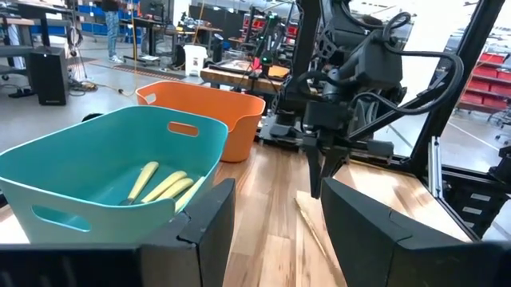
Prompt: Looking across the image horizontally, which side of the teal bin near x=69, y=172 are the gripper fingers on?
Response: Right.

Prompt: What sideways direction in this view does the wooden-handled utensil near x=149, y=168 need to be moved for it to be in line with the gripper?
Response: Right.

